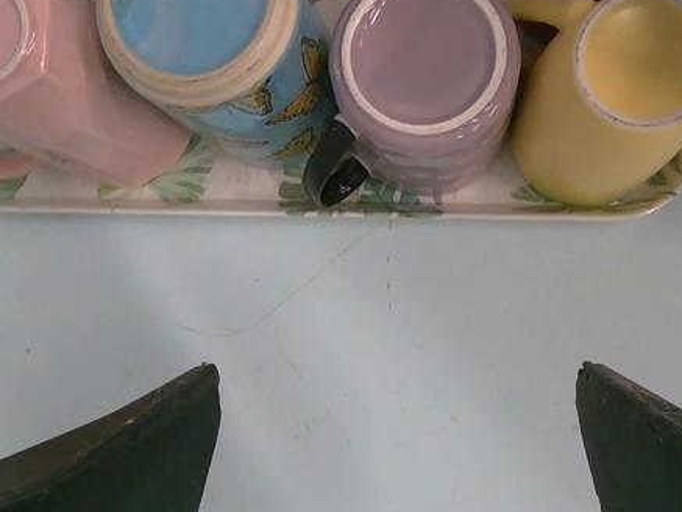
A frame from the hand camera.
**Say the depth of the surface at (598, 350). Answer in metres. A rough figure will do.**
Approx. 0.32 m.

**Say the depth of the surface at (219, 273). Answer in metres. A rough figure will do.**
Approx. 0.36 m.

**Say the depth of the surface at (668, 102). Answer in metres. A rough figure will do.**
Approx. 0.23 m.

